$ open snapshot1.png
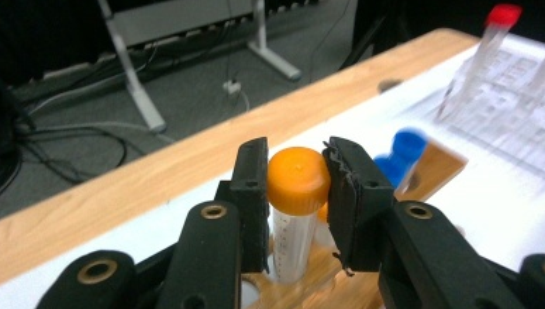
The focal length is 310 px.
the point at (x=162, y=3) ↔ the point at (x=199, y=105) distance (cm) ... 50
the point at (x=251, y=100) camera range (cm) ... 148
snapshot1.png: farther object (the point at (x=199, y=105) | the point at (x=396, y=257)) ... point at (x=199, y=105)
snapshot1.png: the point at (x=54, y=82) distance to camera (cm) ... 167
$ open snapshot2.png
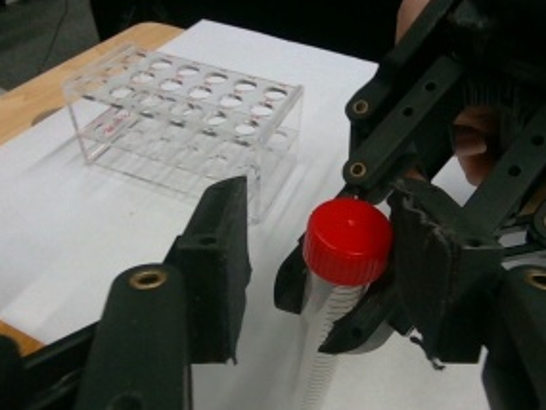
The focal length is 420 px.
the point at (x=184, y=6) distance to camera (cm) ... 136
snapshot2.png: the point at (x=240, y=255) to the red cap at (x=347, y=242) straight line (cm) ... 3
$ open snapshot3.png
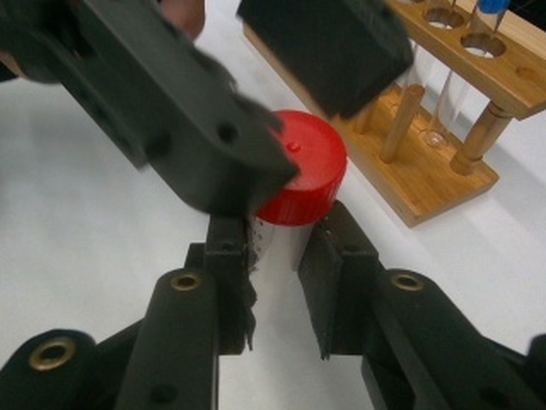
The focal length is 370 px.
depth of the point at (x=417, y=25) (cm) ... 22
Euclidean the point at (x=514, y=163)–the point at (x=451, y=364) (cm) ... 27
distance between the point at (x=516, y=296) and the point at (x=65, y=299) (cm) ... 25
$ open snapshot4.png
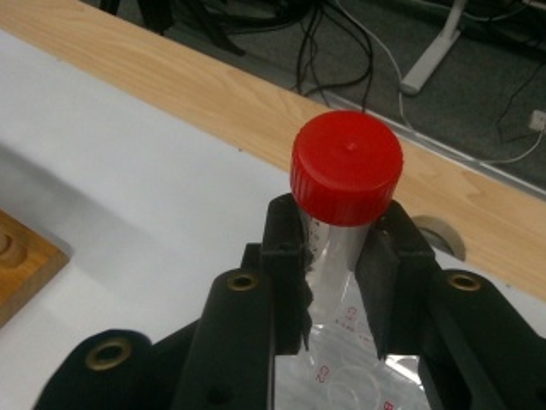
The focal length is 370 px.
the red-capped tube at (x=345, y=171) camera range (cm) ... 5
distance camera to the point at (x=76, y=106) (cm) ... 31
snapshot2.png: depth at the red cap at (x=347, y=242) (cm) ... 10
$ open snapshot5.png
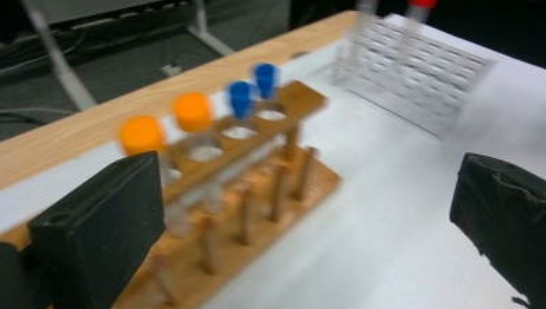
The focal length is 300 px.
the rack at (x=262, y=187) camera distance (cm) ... 26
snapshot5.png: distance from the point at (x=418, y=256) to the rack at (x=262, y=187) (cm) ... 14
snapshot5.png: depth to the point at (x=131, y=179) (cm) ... 7
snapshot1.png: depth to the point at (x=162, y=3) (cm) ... 141
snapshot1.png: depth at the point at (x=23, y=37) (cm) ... 154
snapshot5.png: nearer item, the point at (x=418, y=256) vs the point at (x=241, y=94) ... point at (x=241, y=94)
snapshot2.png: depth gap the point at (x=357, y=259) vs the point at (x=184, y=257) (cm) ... 2
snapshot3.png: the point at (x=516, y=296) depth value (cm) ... 22
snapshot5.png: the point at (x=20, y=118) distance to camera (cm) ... 124
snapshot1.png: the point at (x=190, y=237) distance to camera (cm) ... 6
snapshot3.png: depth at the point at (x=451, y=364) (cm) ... 5
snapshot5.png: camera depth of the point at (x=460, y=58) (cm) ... 33
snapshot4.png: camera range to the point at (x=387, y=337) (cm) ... 8
